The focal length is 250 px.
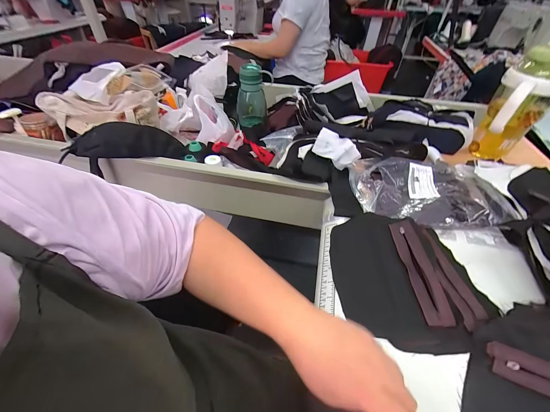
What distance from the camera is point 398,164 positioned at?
512 millimetres

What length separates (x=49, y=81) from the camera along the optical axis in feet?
2.432

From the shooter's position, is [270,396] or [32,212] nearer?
[32,212]

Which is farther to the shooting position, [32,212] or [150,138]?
[150,138]

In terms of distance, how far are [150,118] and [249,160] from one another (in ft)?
0.943

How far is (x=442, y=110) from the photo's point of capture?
606 mm

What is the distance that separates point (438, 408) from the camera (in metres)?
0.274

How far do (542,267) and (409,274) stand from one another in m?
0.183

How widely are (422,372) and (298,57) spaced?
1.343 meters

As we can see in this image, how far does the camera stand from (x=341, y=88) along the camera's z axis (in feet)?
2.482

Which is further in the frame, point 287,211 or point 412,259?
point 287,211

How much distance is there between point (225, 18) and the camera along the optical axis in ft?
4.414

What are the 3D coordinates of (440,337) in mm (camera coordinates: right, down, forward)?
(214, 170, 322)

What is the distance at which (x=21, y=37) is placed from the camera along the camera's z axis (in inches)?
63.02

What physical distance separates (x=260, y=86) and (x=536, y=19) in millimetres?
1412

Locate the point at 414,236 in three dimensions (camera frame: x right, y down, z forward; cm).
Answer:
(23.7, 5.1, 42.3)

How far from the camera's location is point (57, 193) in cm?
18.2

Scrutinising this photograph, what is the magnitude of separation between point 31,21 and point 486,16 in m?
2.741

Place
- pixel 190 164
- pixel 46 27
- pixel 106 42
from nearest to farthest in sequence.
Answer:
pixel 190 164, pixel 106 42, pixel 46 27

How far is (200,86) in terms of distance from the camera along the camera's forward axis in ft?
2.319

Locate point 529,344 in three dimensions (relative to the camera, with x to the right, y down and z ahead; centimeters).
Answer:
(29.8, 16.2, 29.4)

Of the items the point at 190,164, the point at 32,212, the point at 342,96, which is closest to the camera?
the point at 32,212

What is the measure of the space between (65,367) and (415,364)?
349 mm
